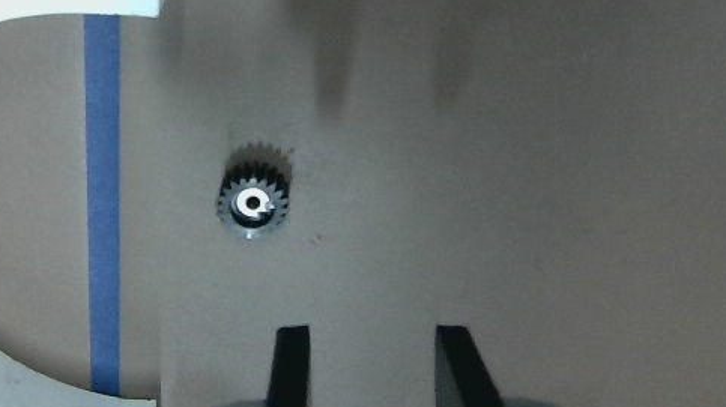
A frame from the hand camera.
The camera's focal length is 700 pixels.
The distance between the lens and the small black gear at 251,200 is 20.9 cm.
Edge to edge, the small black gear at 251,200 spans 2.1 cm.
